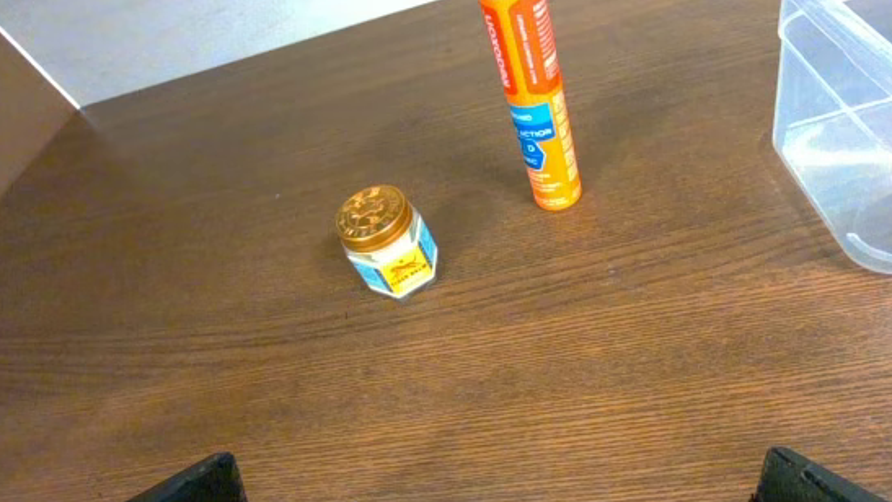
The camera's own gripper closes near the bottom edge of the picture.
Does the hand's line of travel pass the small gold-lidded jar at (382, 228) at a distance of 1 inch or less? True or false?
false
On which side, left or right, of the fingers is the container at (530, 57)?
My answer: right.
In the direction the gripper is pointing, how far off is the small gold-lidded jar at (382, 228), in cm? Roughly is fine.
18 centimeters forward.
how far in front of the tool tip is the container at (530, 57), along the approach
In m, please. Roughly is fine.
About 0.19 meters, forward only.
